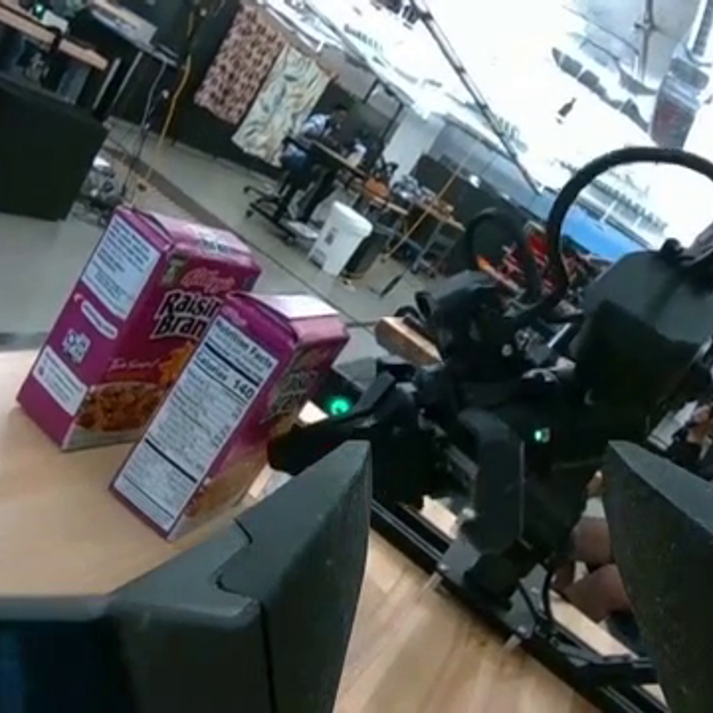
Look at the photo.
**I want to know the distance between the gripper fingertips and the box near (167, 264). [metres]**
approx. 0.246 m

